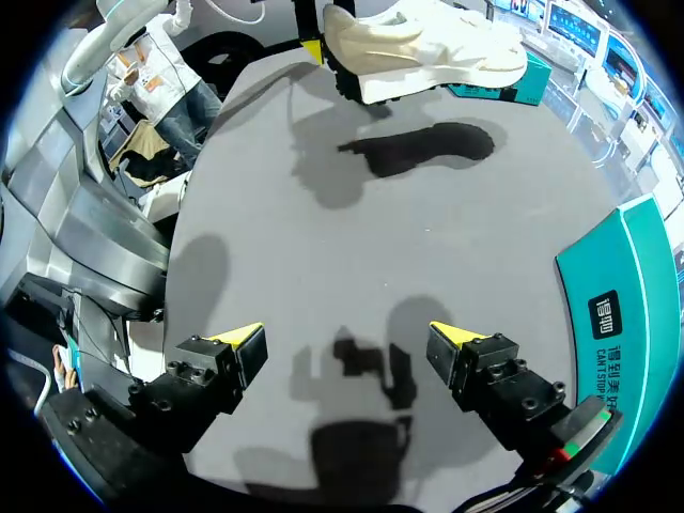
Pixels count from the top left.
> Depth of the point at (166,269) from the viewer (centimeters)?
around 55.4cm
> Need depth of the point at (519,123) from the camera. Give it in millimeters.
around 343mm
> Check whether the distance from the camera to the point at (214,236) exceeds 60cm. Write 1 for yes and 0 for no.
0
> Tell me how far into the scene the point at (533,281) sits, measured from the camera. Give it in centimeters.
around 22.1cm
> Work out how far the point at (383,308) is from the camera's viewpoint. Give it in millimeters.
around 242mm
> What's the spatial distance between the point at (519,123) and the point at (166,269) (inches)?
around 41.5in
